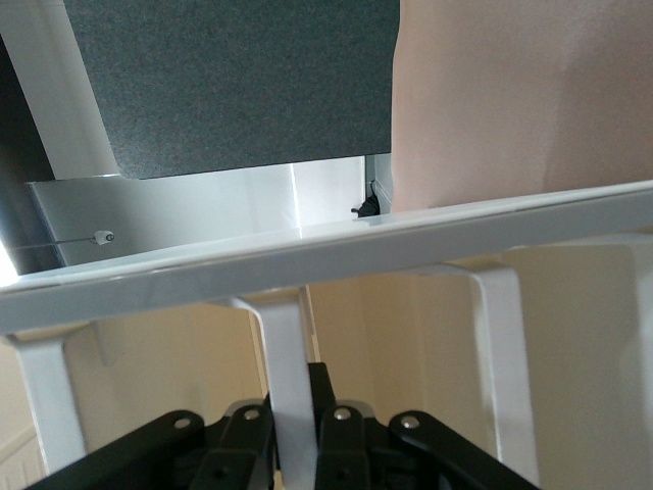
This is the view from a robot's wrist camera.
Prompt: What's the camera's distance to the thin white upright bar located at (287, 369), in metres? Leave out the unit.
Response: 0.112

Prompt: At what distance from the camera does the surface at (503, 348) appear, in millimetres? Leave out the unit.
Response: 120

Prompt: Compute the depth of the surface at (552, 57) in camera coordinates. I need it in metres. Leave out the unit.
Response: 0.218

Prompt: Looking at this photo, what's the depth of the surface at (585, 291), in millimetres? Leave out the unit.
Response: 172

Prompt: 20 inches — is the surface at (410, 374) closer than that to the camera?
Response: Yes.

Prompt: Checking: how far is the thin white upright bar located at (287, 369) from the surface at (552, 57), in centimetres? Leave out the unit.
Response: 22.3

